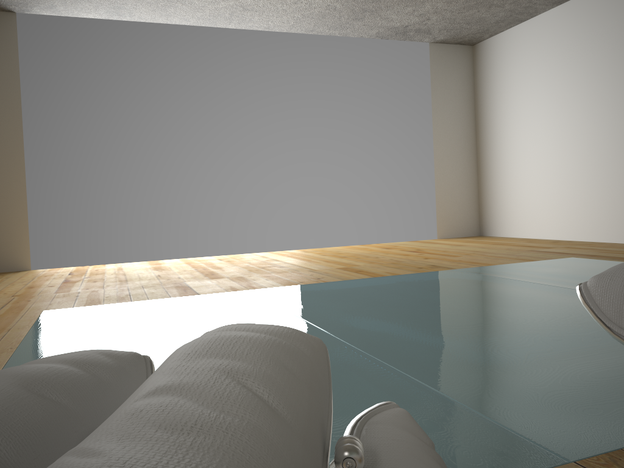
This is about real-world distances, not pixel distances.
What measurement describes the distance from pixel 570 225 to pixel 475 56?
8.41 feet

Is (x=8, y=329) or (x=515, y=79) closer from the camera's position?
(x=8, y=329)

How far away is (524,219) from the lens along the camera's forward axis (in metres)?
6.24

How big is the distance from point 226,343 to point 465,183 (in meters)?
6.89

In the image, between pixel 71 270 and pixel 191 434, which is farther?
pixel 71 270

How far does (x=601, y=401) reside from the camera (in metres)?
1.25

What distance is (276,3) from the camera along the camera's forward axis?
519 centimetres

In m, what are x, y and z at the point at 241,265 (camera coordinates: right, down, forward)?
(-0.61, 0.42, 4.65)

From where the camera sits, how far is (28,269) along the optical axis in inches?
203

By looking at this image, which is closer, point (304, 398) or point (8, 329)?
point (304, 398)

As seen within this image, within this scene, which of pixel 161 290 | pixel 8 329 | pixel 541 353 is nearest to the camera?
pixel 541 353

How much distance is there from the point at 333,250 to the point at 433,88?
8.23 ft

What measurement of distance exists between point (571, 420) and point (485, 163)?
601cm

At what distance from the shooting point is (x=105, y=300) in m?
3.11

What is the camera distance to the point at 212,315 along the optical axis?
2504mm

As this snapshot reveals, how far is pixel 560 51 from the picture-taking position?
562 cm

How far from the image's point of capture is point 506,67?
6.39 metres

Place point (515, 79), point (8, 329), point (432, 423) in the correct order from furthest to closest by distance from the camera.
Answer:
1. point (515, 79)
2. point (8, 329)
3. point (432, 423)

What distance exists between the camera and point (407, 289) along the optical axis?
9.76 ft

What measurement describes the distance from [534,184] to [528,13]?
186 centimetres

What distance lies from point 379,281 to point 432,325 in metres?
1.23

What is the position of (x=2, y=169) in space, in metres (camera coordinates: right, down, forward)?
(-2.91, -0.46, 5.08)

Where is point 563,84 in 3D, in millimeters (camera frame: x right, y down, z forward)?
(2616, -1385, 5607)
